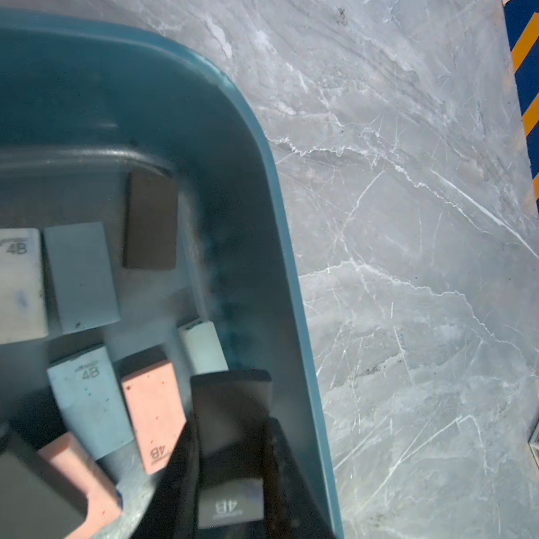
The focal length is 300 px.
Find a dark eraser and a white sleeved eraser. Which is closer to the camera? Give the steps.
Dark eraser: pixel (151, 212), depth ~ 15.1 cm
White sleeved eraser: pixel (5, 249), depth ~ 12.4 cm
Compare the depths: 12.4 < 15.1
Answer: white sleeved eraser
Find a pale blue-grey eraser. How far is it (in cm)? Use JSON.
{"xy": [77, 245], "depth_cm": 13.5}
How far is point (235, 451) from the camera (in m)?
0.087
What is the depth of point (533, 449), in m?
0.323
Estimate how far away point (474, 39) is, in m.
0.316
